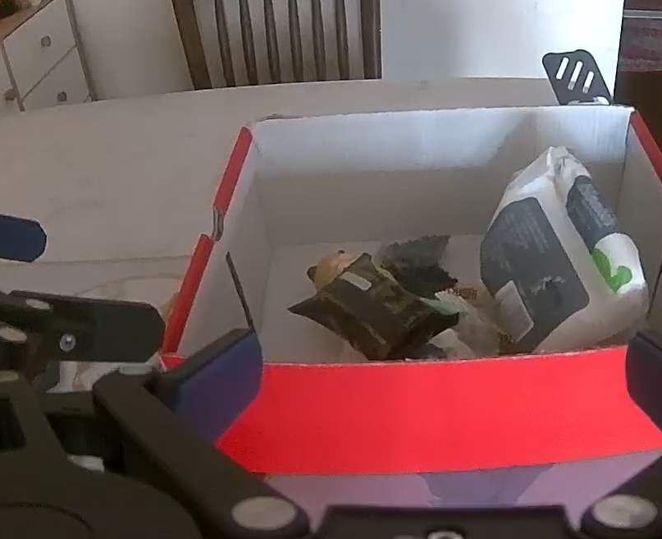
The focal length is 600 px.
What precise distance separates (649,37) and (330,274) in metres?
2.727

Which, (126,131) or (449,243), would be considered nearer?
(449,243)

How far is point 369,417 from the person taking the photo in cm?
28.4

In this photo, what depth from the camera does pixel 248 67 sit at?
1317mm

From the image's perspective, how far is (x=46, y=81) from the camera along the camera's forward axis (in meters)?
1.185

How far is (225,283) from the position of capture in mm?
354

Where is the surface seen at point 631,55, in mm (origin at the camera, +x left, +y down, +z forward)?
(-1273, -909, 2277)

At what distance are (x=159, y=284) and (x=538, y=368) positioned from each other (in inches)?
12.63

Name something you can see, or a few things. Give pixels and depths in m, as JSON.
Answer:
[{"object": "grey-and-white wipes pack", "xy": [559, 265], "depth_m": 0.301}, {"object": "box", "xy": [461, 421], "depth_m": 0.281}]

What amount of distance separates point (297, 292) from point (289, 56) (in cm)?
99.1

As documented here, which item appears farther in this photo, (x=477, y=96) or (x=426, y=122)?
(x=477, y=96)

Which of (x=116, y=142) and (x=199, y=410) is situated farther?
(x=116, y=142)

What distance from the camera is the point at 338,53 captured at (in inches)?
49.84

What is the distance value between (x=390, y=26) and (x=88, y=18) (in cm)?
72.6

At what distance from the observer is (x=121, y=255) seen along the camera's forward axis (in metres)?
0.506

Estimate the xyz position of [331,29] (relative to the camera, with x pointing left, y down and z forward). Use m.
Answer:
(0.009, -0.510, 1.247)

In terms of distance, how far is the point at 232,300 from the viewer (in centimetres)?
36.7

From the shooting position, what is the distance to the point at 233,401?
0.381 feet
